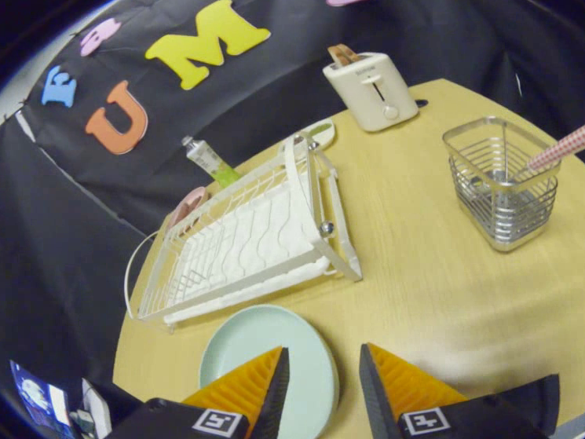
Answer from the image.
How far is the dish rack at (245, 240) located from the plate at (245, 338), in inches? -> Around 7.7 inches.
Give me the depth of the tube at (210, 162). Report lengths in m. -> Roughly 0.593 metres.
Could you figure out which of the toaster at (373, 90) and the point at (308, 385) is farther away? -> Farther: the toaster at (373, 90)
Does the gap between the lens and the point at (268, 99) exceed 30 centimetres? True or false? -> true
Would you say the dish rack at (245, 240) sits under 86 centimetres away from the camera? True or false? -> true
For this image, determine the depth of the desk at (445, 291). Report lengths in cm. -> The desk at (445, 291) sits about 17.6 centimetres away.
